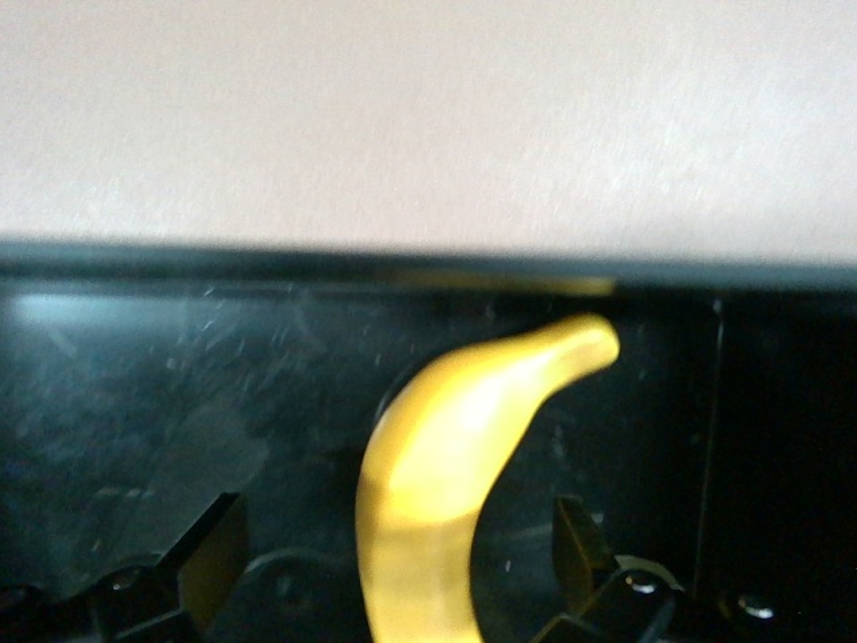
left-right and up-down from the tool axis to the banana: 14 mm right / 34 mm up
